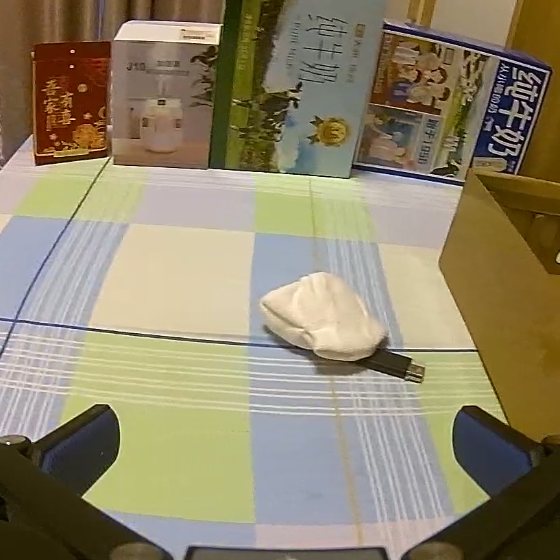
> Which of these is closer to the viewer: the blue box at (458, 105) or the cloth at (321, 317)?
It looks like the cloth is nearer.
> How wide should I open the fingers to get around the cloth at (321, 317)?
Maybe 8.9 cm.
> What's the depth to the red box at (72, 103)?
Close to 61.1 cm.
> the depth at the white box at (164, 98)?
That's 62.1 cm.
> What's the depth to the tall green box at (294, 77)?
Around 62.4 cm.
